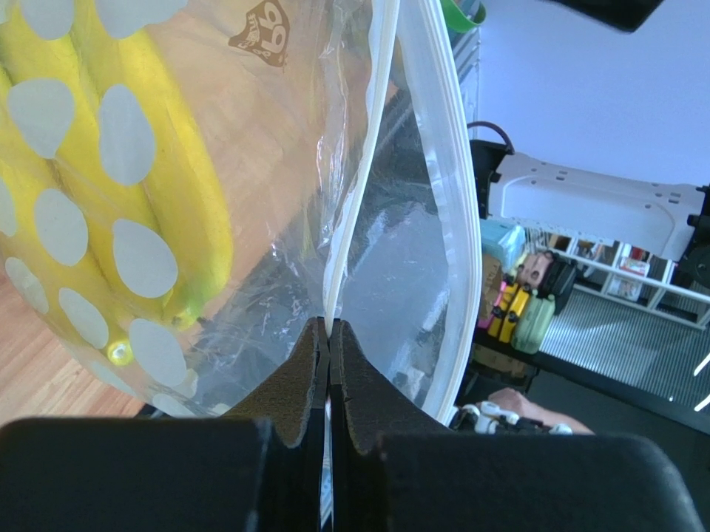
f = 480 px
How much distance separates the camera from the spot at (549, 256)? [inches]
~162.9 inches
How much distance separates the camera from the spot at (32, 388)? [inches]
~11.8 inches
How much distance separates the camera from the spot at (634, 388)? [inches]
~155.5 inches
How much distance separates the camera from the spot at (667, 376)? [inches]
~154.3 inches
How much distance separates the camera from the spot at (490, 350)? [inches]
~172.3 inches
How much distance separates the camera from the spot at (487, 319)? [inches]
~163.1 inches
